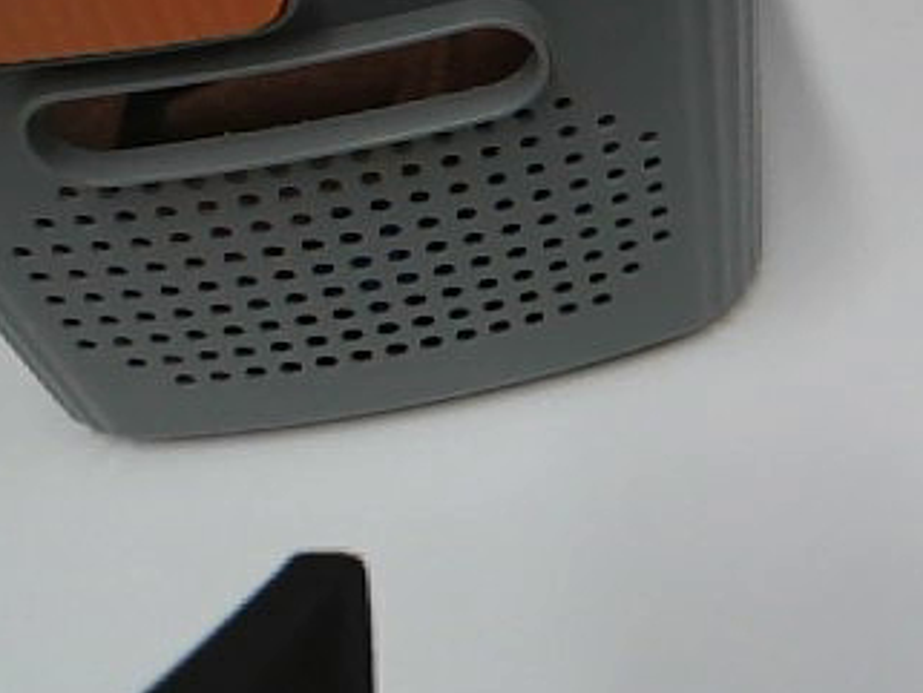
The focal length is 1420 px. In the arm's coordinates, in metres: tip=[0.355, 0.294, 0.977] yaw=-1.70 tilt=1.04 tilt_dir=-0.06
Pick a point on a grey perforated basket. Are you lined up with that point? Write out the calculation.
Grey perforated basket: pixel (401, 240)
Going straight down, the gripper lands: below the image
Offset right in the image ≈ -0.083 m
Offset up in the image ≈ 0.191 m
Image right, in the arm's axes = (cos(yaw), sin(yaw)) = (cos(-1.70), sin(-1.70)) = (-0.129, -0.992)
Image up, in the arm's axes = (-sin(yaw), cos(yaw)) = (0.992, -0.129)
Move = offset right × image right + offset up × image up = -0.083 × (-0.129, -0.992) + 0.191 × (0.992, -0.129) = (0.200, 0.058) m
Goal = tip + move = (0.355, 0.294) + (0.200, 0.058) = (0.555, 0.352) m
Distance to move = √(0.200² + 0.058²) = 0.208 m
Lined up (within 0.02 m)? 0.208 ≥ 0.02, so no
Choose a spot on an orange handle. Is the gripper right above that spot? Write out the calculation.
Orange handle: pixel (1, 1)
Going straight down, the gripper lands: below the image
Offset right in the image ≈ -0.140 m
Offset up in the image ≈ 0.174 m
Image right, in the arm's axes = (cos(yaw), sin(yaw)) = (cos(-1.70), sin(-1.70)) = (-0.129, -0.992)
Image up, in the arm's axes = (-sin(yaw), cos(yaw)) = (0.992, -0.129)
Move = offset right × image right + offset up × image up = -0.140 × (-0.129, -0.992) + 0.174 × (0.992, -0.129) = (0.191, 0.116) m
Goal = tip + move = (0.355, 0.294) + (0.191, 0.116) = (0.546, 0.410) m
Distance to move = √(0.191² + 0.116²) = 0.223 m
Lined up (within 0.02 m)? 0.223 ≥ 0.02, so no
